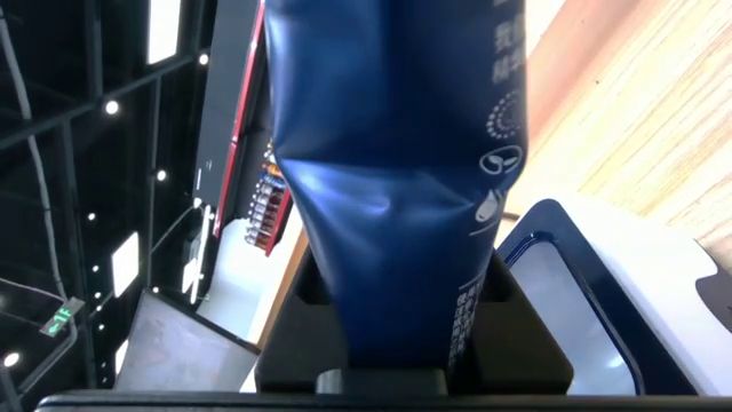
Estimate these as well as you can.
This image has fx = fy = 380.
[request] Work out how far point column 687, row 31 is from point column 635, row 350. Give it in cm.
[reply] About 20.1 cm.
[request] If I'm looking through this camera, how far away is point column 484, row 373? Give it in cm.
[reply] About 6.5 cm.
[request] Which is nearest the camera out of point column 547, row 89 and point column 635, row 350?
[reply] Point column 635, row 350.
[request] What's the depth to point column 610, row 148? Give it in cm.
[reply] About 22.6 cm.
[request] Find the difference in distance from the camera, point column 572, row 86 versus point column 687, row 31. Give it in cm.
[reply] About 9.2 cm.
